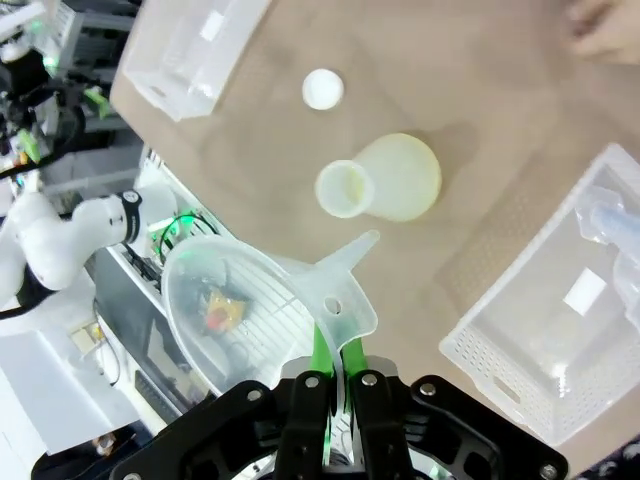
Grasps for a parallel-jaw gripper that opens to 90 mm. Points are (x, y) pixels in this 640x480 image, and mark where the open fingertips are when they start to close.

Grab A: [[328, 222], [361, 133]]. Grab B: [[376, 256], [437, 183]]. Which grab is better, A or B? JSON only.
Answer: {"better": "A", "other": "misses"}

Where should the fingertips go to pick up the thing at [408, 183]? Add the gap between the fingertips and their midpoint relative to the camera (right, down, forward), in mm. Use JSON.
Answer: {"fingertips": [[344, 147], [380, 224]], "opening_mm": 74, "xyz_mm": [35, -51, 310]}

